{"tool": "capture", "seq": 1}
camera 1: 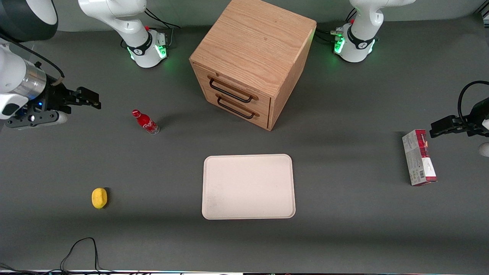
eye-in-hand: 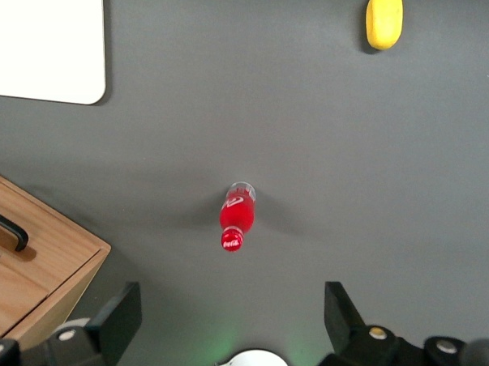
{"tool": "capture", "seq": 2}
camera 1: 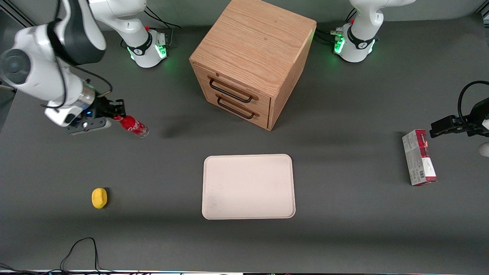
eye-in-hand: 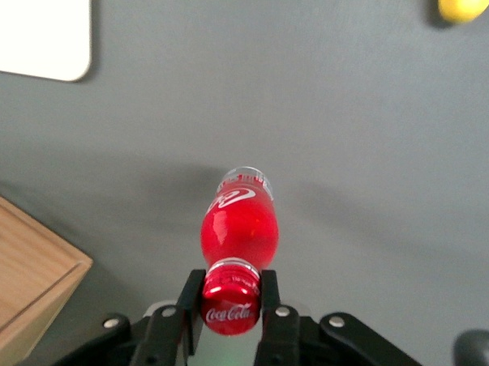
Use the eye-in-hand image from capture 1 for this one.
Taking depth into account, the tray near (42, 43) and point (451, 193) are 754 mm apart.
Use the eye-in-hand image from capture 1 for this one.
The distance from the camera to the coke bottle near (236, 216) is 443 mm.
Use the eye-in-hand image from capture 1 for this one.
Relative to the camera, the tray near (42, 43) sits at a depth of 516 mm.
